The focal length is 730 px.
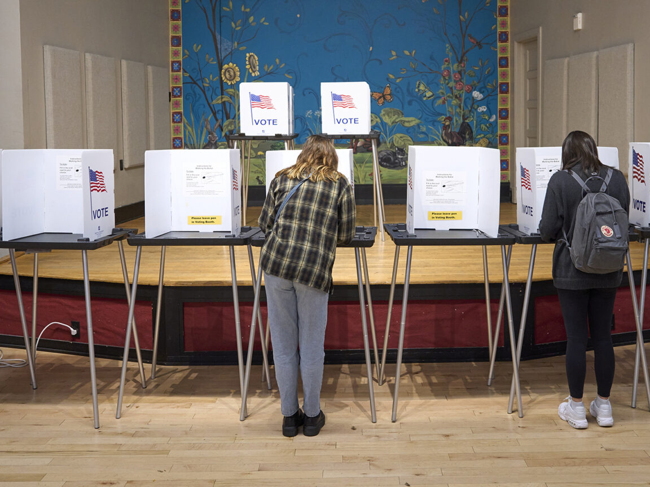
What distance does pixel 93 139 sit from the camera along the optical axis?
614cm

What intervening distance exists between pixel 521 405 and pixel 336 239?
44.9 inches

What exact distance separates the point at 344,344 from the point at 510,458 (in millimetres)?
1409

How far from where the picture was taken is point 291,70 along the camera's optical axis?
801 centimetres

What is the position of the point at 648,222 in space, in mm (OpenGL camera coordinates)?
(1476, 94, -3313)

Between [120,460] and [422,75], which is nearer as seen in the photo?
[120,460]

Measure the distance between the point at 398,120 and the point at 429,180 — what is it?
4.97m

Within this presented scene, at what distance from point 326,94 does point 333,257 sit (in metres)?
2.97

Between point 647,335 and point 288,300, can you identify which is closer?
point 288,300

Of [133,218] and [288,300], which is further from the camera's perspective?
[133,218]

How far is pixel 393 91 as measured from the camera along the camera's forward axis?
8.03 m

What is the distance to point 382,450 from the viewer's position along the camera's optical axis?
287 centimetres

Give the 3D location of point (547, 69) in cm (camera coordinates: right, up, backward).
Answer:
(209, 164, -684)

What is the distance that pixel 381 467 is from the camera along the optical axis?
271 cm

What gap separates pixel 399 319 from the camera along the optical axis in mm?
4110

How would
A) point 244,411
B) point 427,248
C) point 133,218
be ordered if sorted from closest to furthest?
point 244,411 → point 427,248 → point 133,218

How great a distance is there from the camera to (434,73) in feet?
26.3

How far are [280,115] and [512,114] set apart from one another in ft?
11.1

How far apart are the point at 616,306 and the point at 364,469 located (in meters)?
2.19

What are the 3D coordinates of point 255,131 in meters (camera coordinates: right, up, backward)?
(-0.55, 0.88, -5.79)

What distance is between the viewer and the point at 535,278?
3999 mm

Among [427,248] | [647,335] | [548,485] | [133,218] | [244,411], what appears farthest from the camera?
[133,218]

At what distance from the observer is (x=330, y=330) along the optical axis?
401 cm
